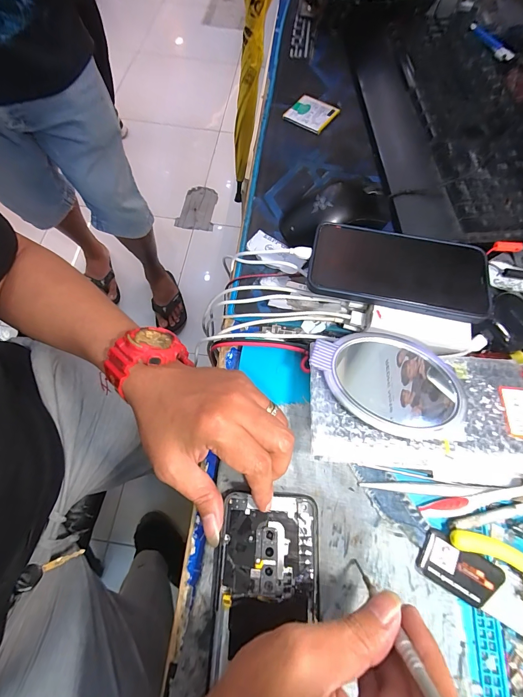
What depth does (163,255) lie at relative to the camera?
141.1 centimetres

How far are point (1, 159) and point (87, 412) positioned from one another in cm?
62.9

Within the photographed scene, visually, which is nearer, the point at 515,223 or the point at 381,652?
the point at 381,652

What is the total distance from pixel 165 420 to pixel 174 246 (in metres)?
1.32

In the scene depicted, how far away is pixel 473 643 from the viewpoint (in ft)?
0.76

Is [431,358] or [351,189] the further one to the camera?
[351,189]

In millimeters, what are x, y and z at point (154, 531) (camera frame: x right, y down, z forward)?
(-292, 494, 858)

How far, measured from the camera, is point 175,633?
0.753ft

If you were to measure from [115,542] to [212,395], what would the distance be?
95.5 centimetres

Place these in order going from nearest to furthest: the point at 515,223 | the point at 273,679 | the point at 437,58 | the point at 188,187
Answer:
the point at 273,679 < the point at 515,223 < the point at 437,58 < the point at 188,187

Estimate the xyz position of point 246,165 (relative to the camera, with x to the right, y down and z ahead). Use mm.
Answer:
(-55, -645, 1086)

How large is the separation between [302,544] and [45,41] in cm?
81.7

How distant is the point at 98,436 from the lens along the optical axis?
1.525 feet

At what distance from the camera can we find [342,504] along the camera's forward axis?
25.9 centimetres

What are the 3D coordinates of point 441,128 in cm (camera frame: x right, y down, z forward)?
(22.8, -28.1, 40.4)

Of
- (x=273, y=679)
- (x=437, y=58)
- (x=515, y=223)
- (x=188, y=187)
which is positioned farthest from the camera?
(x=188, y=187)

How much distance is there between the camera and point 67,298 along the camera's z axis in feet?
0.99

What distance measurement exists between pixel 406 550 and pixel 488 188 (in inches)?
15.17

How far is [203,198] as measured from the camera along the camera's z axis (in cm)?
145.1

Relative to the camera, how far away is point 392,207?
1.241ft

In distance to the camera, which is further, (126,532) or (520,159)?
(126,532)

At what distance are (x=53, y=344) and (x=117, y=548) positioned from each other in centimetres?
85.8

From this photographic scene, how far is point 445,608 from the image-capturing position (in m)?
0.24
